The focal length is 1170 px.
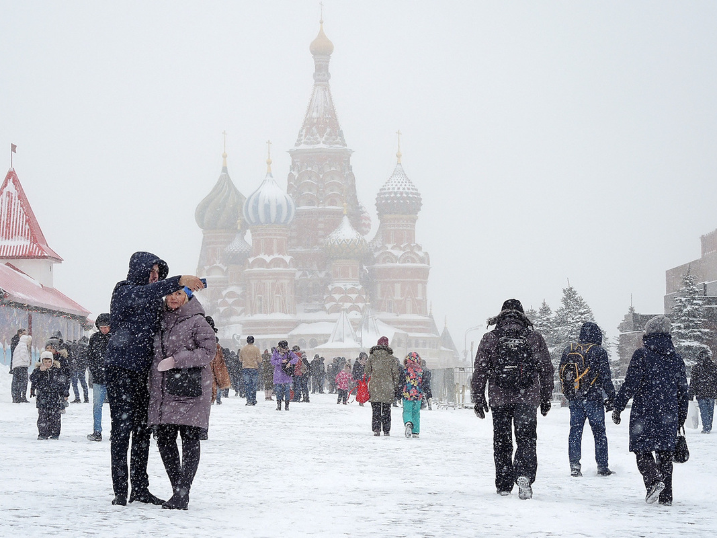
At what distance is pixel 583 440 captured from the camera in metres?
16.0

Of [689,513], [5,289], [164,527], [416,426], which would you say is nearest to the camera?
[164,527]

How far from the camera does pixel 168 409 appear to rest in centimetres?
772

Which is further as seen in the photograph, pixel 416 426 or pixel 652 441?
pixel 416 426

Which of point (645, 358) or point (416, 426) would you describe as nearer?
point (645, 358)

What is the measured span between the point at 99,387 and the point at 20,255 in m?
38.2

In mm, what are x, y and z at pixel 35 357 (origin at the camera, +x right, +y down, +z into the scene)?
(-10511, 2874, 37972)

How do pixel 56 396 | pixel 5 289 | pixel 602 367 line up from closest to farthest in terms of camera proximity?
pixel 602 367 < pixel 56 396 < pixel 5 289

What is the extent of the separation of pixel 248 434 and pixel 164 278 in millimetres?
8428

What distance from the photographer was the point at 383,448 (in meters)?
14.4

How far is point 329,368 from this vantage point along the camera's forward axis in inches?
1876

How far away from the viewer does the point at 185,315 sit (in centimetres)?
789

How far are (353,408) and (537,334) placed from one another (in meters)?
19.2

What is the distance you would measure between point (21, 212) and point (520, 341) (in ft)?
149

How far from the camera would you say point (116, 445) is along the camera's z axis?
789cm

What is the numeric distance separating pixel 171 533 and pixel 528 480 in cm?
328

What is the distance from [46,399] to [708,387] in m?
10.1

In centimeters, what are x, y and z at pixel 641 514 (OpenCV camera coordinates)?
(197, 171, 812)

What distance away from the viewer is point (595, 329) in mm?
11304

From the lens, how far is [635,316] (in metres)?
65.2

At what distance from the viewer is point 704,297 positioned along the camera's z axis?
57683 mm

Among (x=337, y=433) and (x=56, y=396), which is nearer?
(x=56, y=396)

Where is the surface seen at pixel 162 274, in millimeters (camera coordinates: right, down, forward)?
(-1371, 40, 8188)
